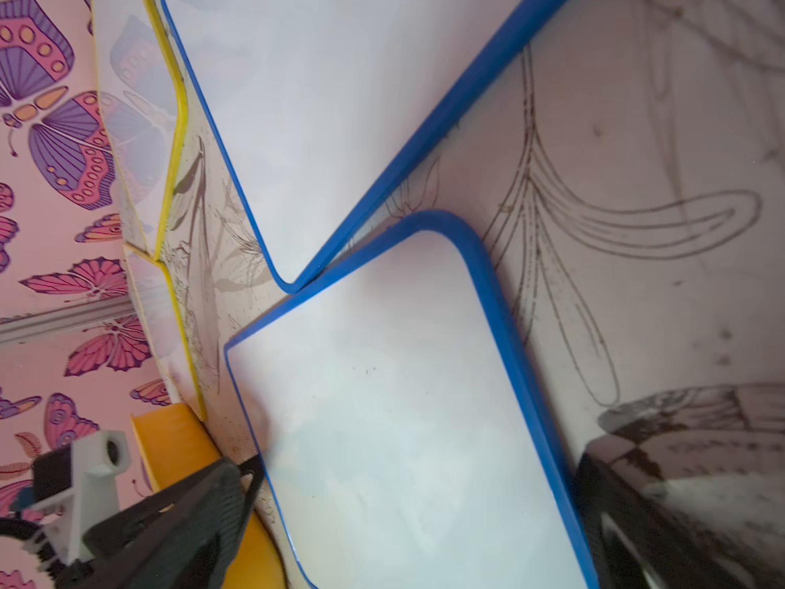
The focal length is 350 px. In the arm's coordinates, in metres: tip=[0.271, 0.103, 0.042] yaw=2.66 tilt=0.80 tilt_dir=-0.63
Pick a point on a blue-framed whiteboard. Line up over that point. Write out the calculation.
Blue-framed whiteboard: at (336, 78)
Spot straight below the gripper: (485, 420)
Offset right in the image ≈ -0.072 m
Offset up in the image ≈ 0.103 m
Image right, in the arm's axes = (cos(yaw), sin(yaw)) = (cos(2.66), sin(2.66)) = (-0.886, 0.463)
Image up, in the arm's axes = (-sin(yaw), cos(yaw)) = (-0.463, -0.886)
Move = offset right × image right + offset up × image up = -0.072 × (-0.886, 0.463) + 0.103 × (-0.463, -0.886) = (0.016, -0.125) m
Target = tip + move = (0.271, 0.103) + (0.016, -0.125) = (0.287, -0.022) m
Length of the move = √(0.016² + (-0.125)²) = 0.126 m
Lined up before moving (within 0.02 m)? 0.126 ≥ 0.02, so no
